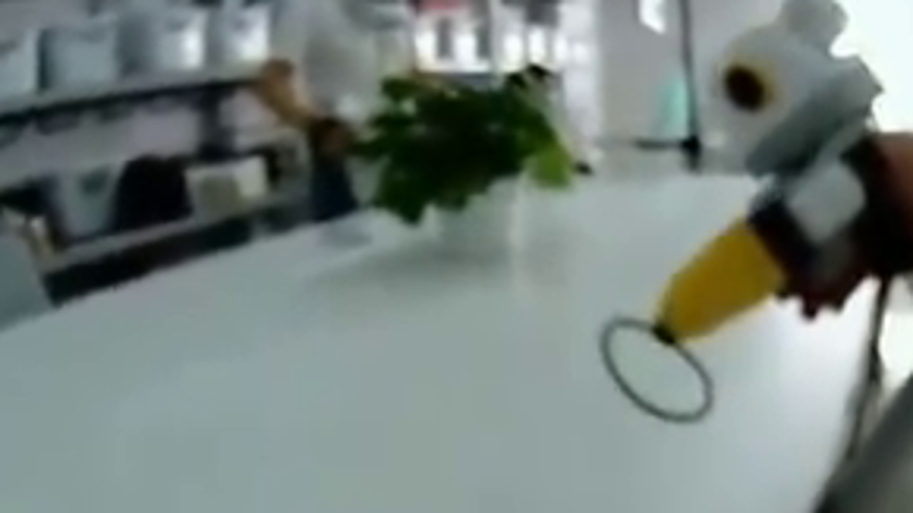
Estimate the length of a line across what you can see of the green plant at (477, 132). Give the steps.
Real size ≈ 29.0 cm
Endpoints: (368, 159), (548, 116)
Apparent size = √((548 - 368)² + (159 - 116)²) = 185 px
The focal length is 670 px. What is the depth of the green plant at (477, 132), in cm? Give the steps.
Distance = focal length × real size / apparent size = 670 × 29.0 / 185 = 105.0 cm
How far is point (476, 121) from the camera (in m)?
0.96
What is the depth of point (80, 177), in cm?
203.3
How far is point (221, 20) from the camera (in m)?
2.16
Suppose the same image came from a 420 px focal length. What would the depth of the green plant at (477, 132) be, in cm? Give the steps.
Distance = focal length × real size / apparent size = 420 × 29.0 / 185 = 65.8 cm
